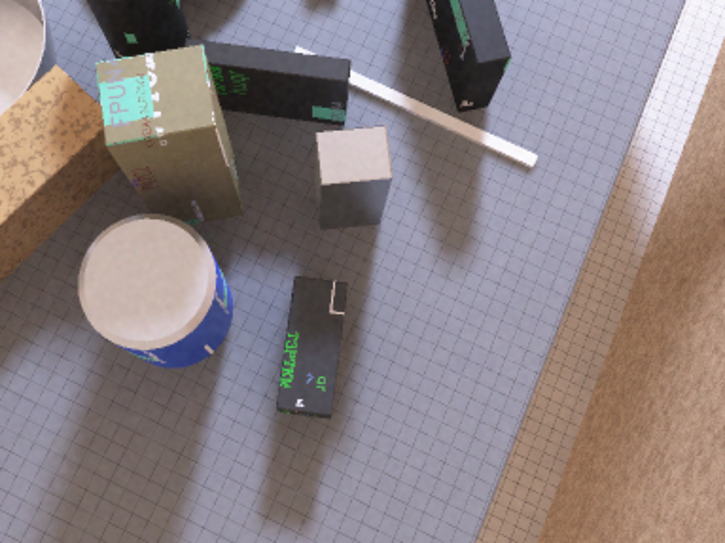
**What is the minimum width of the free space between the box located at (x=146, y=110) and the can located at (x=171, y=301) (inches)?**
0.7

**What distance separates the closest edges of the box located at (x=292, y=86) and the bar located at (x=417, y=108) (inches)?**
0.6

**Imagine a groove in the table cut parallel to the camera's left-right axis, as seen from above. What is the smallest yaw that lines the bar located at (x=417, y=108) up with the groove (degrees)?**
26

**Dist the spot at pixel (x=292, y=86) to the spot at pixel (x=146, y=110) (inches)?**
5.6

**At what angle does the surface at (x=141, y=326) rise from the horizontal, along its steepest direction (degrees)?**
0

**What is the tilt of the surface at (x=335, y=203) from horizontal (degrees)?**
90

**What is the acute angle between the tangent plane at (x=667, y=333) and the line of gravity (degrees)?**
0

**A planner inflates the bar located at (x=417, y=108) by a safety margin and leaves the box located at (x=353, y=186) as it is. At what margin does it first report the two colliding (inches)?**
2.2

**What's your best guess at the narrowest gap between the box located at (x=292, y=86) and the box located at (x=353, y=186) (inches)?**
1.6

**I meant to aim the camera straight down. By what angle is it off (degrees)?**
12

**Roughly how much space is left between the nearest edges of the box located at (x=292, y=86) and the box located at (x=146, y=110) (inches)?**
1.2

